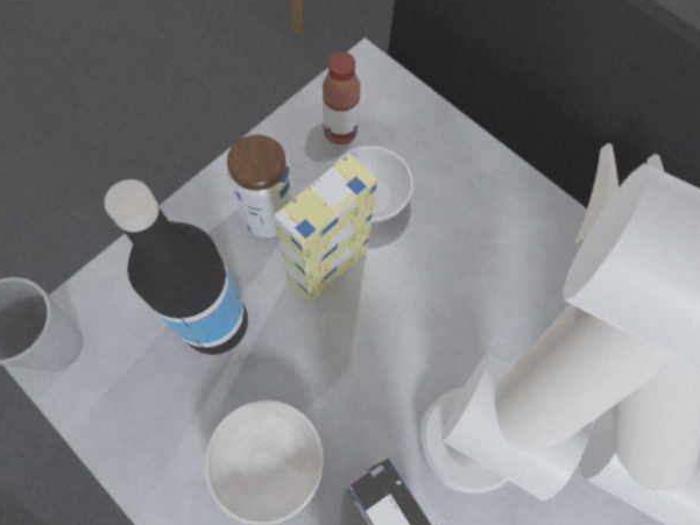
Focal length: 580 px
What distance is the cup at pixel <18, 326> from the camera at?
Approximately 24.0 inches.

How far apart are the jar at pixel <260, 182> and the spot at <282, 408> in real space, point to point?
Approximately 9.0 inches.

Answer this for the image: the bottle at pixel <340, 99> closer to the camera than the box at pixel <326, 226>? (Y/N)
N.

depth from camera for the jar at pixel <260, 182>
Approximately 22.6 inches.

Hey, which is nearer the camera, the spot at <235, 292> or the spot at <591, 310>?
The spot at <591, 310>.

